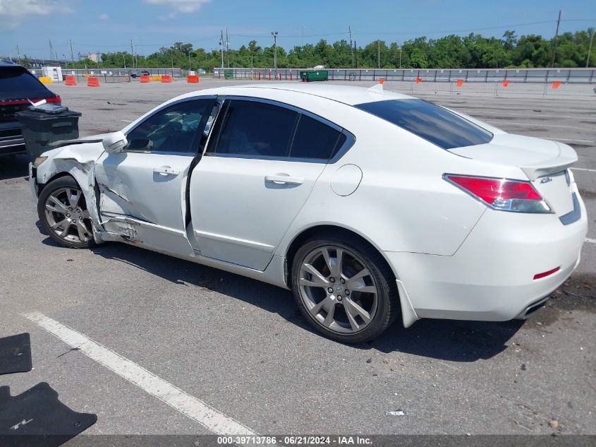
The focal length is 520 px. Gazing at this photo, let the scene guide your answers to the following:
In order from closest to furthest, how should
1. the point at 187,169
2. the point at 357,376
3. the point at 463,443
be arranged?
1. the point at 463,443
2. the point at 357,376
3. the point at 187,169

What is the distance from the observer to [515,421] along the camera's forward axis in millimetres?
2865

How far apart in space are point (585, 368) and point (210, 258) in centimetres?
281

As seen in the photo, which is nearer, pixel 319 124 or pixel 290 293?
pixel 319 124

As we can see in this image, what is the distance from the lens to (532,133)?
529 inches

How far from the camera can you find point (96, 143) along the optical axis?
16.8ft

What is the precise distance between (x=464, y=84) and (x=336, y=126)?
1424 inches

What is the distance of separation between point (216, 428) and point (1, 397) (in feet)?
4.47

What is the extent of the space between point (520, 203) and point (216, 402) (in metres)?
2.11

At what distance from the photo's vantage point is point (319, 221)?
3.49m

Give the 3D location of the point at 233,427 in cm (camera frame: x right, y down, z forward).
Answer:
(-35, 111, 286)

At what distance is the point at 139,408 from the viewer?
3010 millimetres

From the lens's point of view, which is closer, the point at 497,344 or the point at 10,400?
the point at 10,400

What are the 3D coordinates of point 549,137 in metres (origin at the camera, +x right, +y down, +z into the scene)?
(6.15, -2.11, 12.80)

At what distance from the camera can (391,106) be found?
3.89 m

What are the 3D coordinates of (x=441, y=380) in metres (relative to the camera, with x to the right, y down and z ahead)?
(0.90, 0.98, 3.26)

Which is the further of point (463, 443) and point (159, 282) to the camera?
point (159, 282)

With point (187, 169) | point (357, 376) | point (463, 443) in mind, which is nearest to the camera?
point (463, 443)

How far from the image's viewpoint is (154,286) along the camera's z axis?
4.66 metres

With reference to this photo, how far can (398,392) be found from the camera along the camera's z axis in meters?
3.14

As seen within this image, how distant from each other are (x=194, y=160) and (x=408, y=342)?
2.16 meters

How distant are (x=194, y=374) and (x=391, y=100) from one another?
2.47 meters

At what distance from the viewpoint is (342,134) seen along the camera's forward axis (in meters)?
3.55
